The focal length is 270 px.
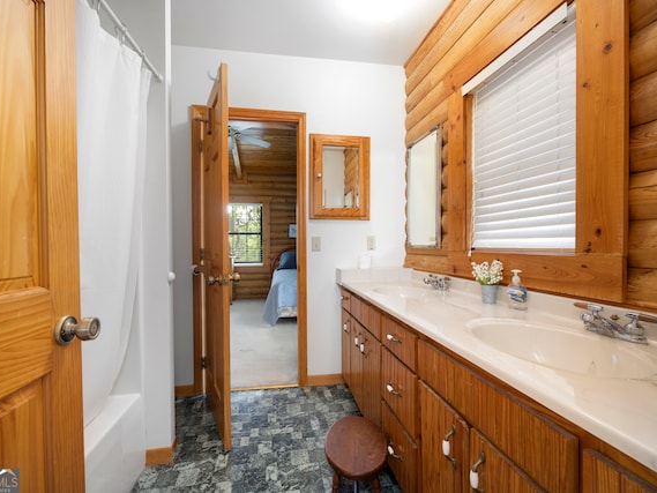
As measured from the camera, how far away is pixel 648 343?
2.77ft

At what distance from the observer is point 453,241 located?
174 centimetres

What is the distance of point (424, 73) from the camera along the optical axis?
6.74 feet

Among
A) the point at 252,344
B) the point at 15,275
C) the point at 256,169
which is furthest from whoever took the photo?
the point at 256,169

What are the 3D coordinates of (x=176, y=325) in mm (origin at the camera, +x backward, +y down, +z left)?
(-2038, 611, 1193)

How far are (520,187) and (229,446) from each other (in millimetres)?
2072

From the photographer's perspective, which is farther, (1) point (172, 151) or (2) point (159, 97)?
(1) point (172, 151)

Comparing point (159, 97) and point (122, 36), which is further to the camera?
point (159, 97)

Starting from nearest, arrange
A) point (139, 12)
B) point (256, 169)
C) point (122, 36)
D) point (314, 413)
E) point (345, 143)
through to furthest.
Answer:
point (122, 36)
point (139, 12)
point (314, 413)
point (345, 143)
point (256, 169)

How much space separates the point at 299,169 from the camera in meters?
2.20

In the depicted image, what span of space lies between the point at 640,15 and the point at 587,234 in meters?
0.69

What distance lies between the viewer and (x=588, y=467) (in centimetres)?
52

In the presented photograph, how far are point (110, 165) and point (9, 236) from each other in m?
0.65

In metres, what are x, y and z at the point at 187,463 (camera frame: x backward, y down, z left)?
(-1.41, 1.17, 0.76)

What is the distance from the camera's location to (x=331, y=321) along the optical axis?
2268 millimetres

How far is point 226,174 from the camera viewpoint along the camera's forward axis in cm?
147

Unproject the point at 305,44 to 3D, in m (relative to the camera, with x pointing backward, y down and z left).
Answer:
(-2.06, -1.55, 0.19)

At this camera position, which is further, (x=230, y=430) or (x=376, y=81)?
(x=376, y=81)

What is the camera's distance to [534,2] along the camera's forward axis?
4.01 ft

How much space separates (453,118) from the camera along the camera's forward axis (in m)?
1.72

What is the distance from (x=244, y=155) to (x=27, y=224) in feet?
16.1

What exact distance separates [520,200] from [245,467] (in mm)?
1956

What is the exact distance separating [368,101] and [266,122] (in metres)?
0.89
